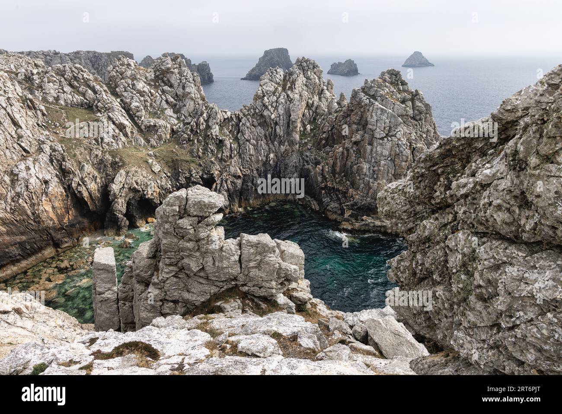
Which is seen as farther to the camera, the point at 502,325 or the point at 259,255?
the point at 259,255

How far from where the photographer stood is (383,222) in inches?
2675

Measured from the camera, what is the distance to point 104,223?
65.4 metres

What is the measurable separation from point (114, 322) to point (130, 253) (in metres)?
27.1

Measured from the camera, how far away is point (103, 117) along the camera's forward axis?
76125 millimetres

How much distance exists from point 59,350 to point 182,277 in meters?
13.7

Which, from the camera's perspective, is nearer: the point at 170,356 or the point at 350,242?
the point at 170,356

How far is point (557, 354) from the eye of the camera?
8.55m

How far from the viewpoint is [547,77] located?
381 inches

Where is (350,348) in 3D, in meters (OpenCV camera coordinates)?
(4.53, 9.22, 19.50)

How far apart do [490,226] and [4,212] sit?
69.8m

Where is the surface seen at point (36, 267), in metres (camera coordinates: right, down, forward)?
(-43.36, 10.68, 53.12)

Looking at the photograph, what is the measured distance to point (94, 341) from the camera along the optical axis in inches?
697

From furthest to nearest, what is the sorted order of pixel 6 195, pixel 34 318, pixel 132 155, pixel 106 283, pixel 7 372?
pixel 132 155 → pixel 6 195 → pixel 106 283 → pixel 34 318 → pixel 7 372

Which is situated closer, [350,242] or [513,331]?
[513,331]

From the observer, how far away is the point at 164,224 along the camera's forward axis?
27.5 m

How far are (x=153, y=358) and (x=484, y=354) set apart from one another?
48.8ft

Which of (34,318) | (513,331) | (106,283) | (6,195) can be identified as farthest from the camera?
(6,195)

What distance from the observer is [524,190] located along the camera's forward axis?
9.27 metres

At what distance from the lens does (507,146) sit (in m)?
10.0

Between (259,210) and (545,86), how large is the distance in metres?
71.5

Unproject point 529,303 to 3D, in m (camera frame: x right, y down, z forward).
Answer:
(7.62, 2.94, 9.17)

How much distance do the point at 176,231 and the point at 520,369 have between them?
25025mm
